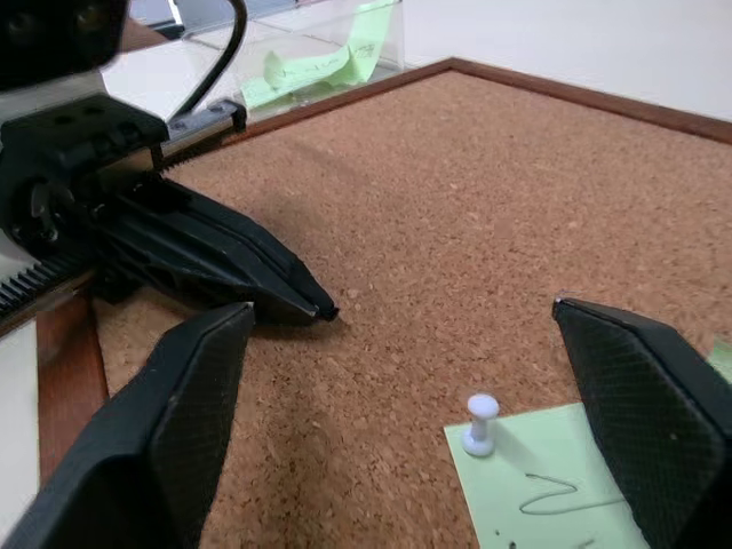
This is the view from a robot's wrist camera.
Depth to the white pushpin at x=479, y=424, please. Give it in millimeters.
102

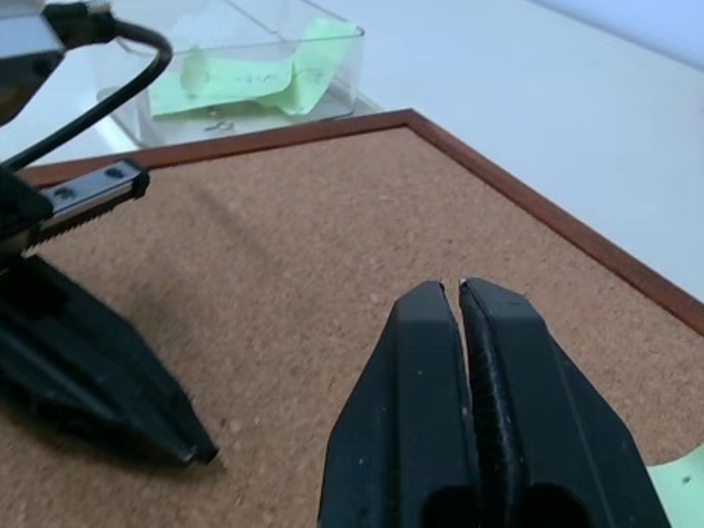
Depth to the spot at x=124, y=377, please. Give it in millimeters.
164

